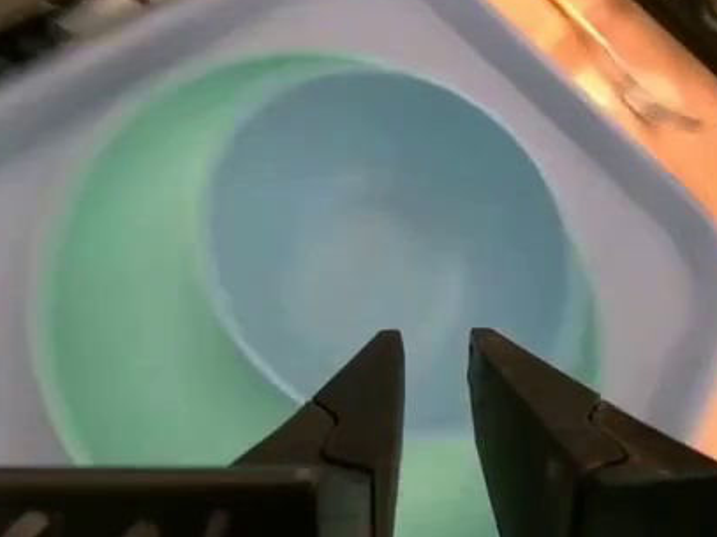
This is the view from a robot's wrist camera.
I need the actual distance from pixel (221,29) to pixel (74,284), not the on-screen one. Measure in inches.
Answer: My estimate is 6.4 in.
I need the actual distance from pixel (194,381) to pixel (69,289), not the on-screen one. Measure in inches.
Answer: My estimate is 2.4 in.
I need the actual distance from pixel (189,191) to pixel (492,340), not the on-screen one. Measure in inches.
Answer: My estimate is 8.0 in.
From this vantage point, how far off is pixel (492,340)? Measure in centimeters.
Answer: I'd say 9.8 cm.
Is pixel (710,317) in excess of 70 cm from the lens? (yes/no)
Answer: No.
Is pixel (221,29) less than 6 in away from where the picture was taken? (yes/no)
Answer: No.
